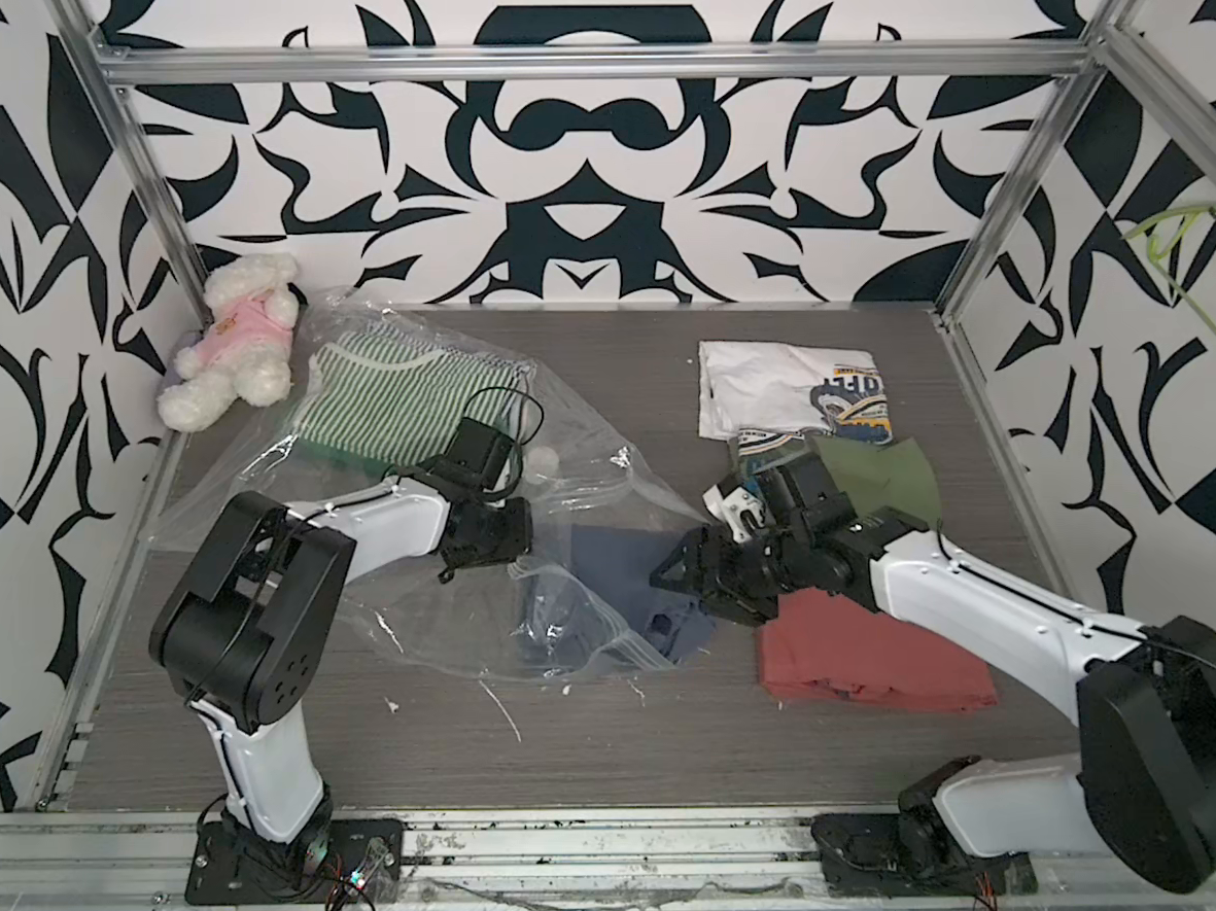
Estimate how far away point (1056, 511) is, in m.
1.030
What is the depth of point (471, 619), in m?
0.905
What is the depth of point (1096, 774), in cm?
45.5
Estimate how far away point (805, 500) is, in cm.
69.5
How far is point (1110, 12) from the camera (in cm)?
89.8
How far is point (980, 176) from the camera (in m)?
1.093
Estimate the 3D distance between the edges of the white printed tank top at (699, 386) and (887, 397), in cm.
25.8
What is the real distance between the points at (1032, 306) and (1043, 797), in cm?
74.7
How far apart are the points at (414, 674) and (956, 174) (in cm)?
97.5
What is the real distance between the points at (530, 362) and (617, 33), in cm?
44.1
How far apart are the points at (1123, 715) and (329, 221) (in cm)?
104.7
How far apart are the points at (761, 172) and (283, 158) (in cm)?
66.0
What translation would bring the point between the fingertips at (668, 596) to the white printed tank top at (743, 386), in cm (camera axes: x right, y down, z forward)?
14.8, -22.6, 27.1
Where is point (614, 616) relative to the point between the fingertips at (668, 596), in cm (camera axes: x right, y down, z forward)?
-6.1, 1.4, -2.4
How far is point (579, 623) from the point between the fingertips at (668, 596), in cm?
10.4
